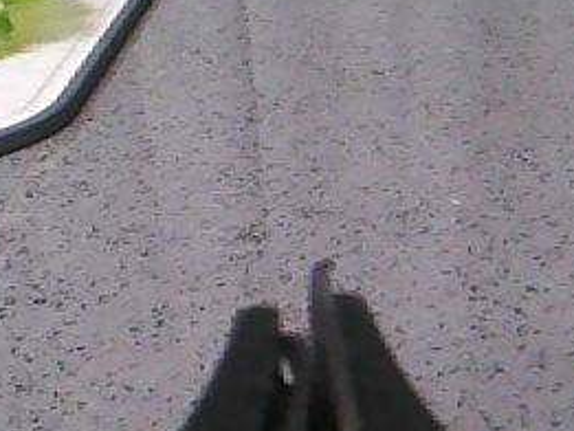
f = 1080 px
| further back: the surface at [179, 425] or the surface at [282, 295] | the surface at [282, 295] |
| line length the surface at [282, 295] to the surface at [34, 146] | 14.3 cm |
| estimated depth of the surface at [16, 210] | 35.8 cm |
| est. distance the surface at [179, 425] to the surface at [370, 29] | 26.7 cm |
| sensor-to-surface at [304, 150] distance | 38.2 cm |
| foreground pick, the surface at [280, 113] vs the surface at [370, 29] | the surface at [280, 113] |
| direct distance the surface at [304, 150]–the surface at [16, 210] | 10.0 cm |
| camera range to the surface at [34, 146] | 40.2 cm |
